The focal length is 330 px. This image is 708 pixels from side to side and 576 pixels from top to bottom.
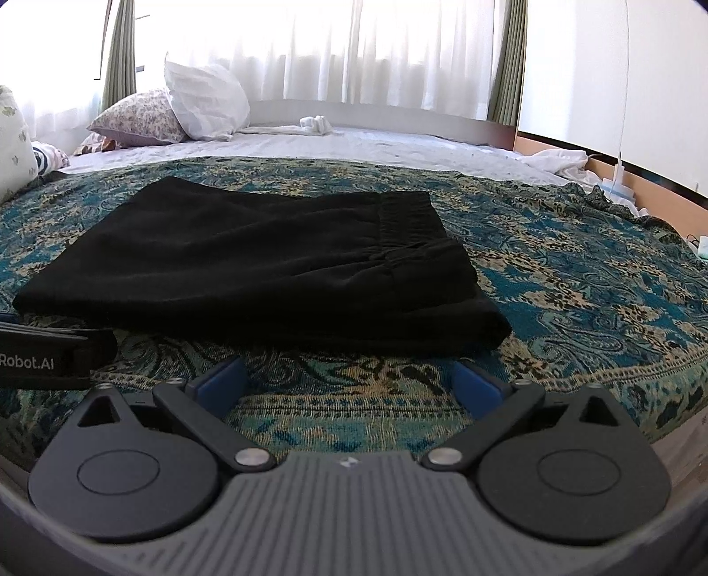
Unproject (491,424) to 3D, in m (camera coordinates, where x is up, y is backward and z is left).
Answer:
(-0.033, -0.066, -0.032)

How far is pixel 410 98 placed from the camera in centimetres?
158.9

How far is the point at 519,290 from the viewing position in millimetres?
239

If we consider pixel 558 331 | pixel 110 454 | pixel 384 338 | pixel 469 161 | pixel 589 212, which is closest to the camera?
pixel 110 454

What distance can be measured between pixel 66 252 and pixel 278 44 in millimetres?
1721

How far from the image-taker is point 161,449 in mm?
52

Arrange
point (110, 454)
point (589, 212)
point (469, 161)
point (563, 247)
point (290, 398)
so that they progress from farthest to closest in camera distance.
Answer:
point (469, 161) > point (589, 212) > point (563, 247) > point (290, 398) > point (110, 454)

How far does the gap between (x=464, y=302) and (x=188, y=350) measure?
0.495 feet

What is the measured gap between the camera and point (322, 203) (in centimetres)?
29.1

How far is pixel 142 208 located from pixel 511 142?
6.127ft

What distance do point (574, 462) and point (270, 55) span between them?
6.267ft

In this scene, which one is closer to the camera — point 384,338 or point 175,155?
point 384,338

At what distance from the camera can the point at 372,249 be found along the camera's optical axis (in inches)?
8.59

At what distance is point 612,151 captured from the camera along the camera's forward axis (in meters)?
0.851

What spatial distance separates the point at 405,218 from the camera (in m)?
0.263

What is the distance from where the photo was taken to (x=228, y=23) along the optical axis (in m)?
1.297

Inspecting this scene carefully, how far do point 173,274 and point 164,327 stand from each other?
0.143 feet

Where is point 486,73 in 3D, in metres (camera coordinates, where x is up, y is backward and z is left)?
(1.186, -1.507, -0.777)

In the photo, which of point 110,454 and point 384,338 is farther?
point 384,338

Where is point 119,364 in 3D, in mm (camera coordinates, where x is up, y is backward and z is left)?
(-44, -138, 121)

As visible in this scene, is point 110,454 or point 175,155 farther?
point 175,155

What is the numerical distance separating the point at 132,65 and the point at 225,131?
1.036 meters

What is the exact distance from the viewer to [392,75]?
153.1 centimetres
